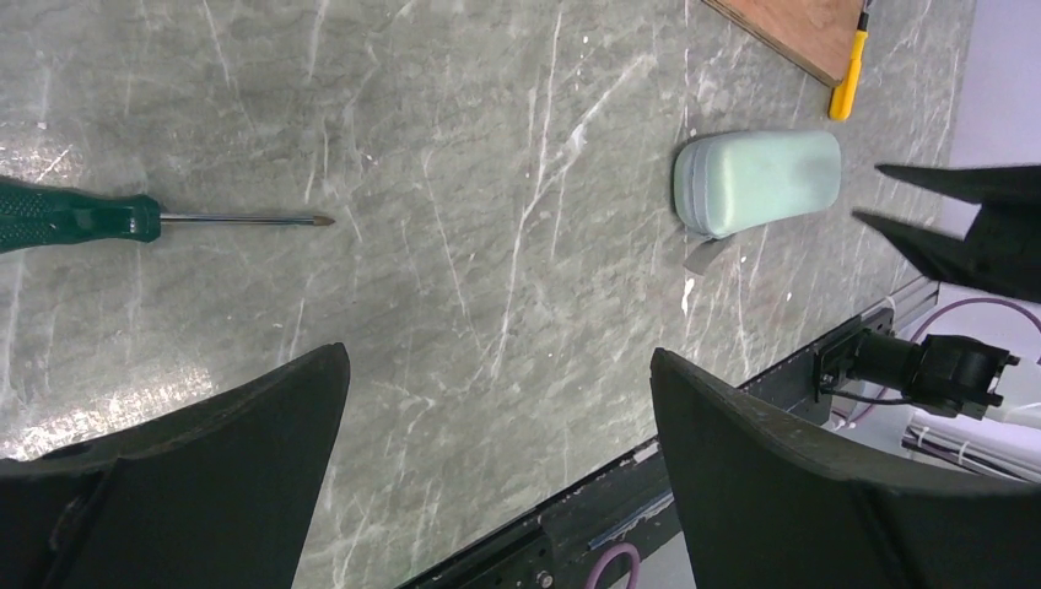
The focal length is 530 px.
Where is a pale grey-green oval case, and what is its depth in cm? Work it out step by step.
Location: (753, 177)
Edges: (745, 132), (769, 221)
Span in pixels = √((769 - 745)² + (221 - 132)²) = 92 px
Actual span ≈ 7.2 cm
Depth = focal length · actual span / span in pixels = 530 · 7.2 / 92 = 41.5 cm
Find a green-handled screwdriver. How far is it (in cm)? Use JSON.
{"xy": [48, 215], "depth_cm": 19.0}
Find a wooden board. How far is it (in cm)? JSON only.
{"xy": [808, 27], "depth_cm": 45.6}
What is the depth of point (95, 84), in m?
0.204
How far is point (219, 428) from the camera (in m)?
0.087
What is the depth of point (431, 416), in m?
0.329
